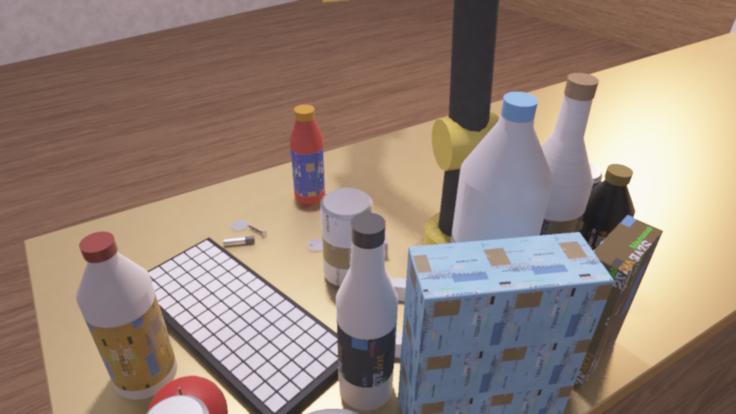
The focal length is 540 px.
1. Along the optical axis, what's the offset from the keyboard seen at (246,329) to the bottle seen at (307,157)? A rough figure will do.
~180 mm
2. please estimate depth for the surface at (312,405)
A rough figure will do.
~582 mm
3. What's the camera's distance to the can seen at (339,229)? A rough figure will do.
~661 mm
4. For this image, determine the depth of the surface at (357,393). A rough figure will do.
~562 mm
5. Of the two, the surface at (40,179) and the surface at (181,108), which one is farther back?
The surface at (181,108)
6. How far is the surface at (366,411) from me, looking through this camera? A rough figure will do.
~576 mm
